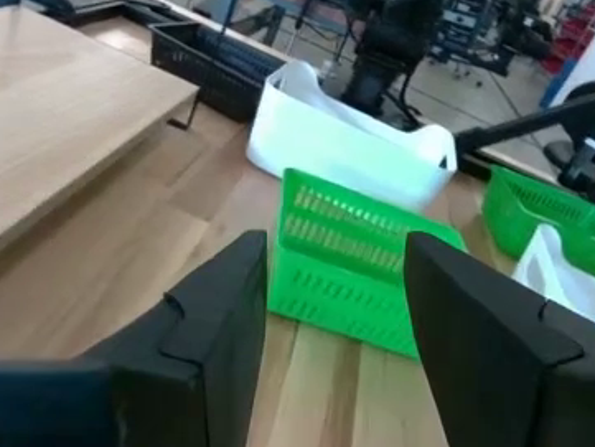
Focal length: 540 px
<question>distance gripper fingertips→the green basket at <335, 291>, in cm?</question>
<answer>around 23.2 cm</answer>
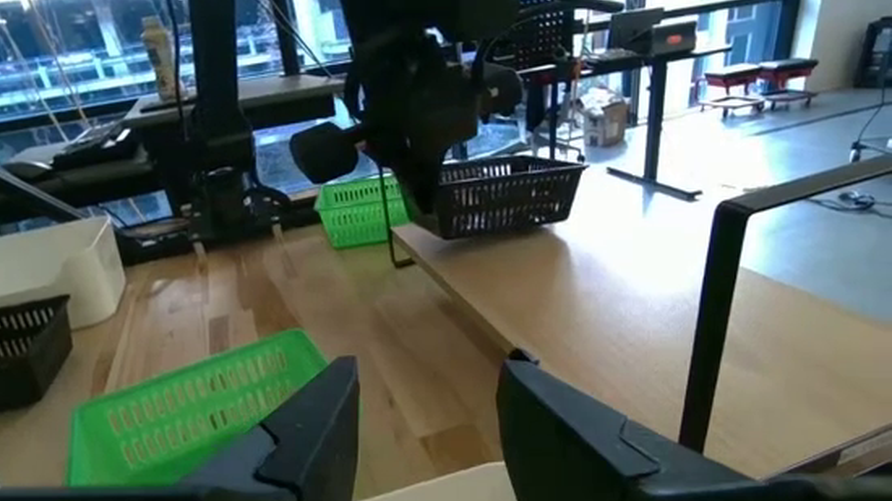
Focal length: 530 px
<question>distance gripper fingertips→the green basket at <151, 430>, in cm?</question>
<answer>around 29.3 cm</answer>
